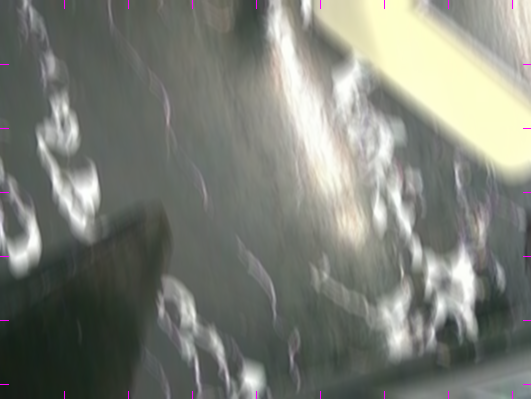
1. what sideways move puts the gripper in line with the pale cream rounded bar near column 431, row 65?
Right 30 millimetres.
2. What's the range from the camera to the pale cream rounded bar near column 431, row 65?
223 millimetres.
